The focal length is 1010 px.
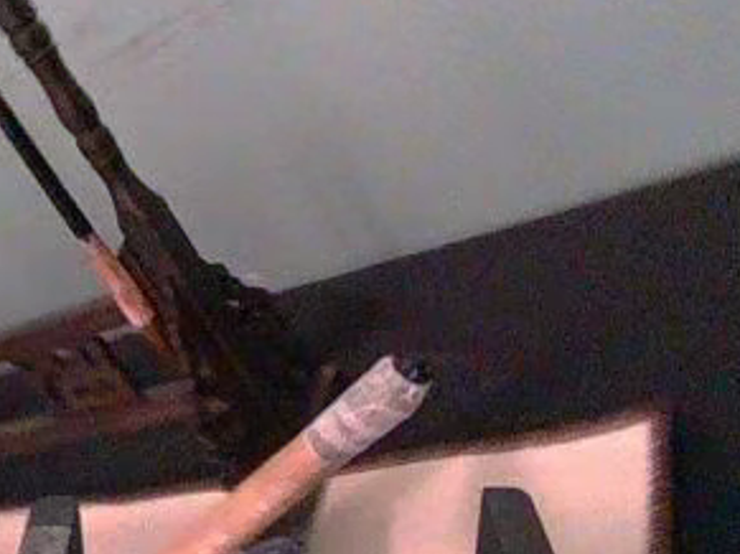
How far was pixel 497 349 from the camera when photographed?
41.8 centimetres

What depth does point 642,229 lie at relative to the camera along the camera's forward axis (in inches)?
17.09

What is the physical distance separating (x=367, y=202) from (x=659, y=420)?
22.1 cm

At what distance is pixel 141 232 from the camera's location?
338 mm

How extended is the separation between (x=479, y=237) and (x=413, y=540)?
18.9 centimetres

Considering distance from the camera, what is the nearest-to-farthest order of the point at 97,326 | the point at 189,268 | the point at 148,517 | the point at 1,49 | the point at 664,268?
1. the point at 189,268
2. the point at 97,326
3. the point at 664,268
4. the point at 148,517
5. the point at 1,49

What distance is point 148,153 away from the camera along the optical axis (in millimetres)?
532

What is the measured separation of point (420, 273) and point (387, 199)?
42 mm

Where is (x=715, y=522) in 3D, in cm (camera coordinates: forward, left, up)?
(30.2, -9.6, -6.9)

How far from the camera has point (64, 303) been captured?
0.62m

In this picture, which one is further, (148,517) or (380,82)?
(380,82)

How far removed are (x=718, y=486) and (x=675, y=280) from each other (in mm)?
105

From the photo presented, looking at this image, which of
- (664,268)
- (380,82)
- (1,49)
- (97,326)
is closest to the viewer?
(97,326)

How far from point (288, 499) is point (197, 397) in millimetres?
85

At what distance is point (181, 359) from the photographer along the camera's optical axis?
1.128 ft

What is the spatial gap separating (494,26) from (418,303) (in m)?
0.13

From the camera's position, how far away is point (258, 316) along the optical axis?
38.4 centimetres

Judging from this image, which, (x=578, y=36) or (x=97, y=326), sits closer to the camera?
(x=97, y=326)

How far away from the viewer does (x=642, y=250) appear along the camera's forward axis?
42.4 centimetres

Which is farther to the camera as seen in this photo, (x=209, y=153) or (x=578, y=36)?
(x=209, y=153)

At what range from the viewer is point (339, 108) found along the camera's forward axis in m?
0.48

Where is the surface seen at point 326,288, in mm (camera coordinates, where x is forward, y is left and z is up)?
(538, 24, -6)

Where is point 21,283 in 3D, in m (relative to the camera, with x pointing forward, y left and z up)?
(0.621, 0.223, -0.005)
